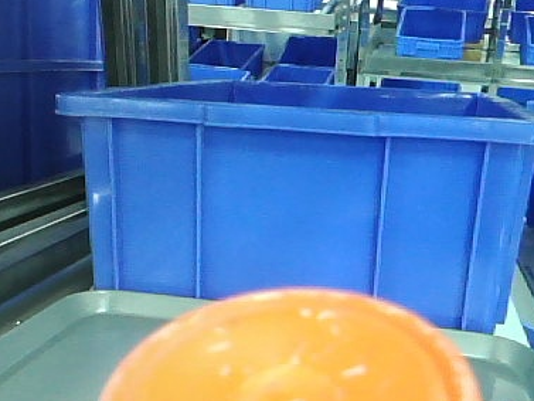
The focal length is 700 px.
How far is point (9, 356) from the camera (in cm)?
46.1
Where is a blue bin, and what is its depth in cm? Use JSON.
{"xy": [388, 191], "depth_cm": 51.2}
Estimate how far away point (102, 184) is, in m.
0.548
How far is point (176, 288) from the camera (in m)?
0.567
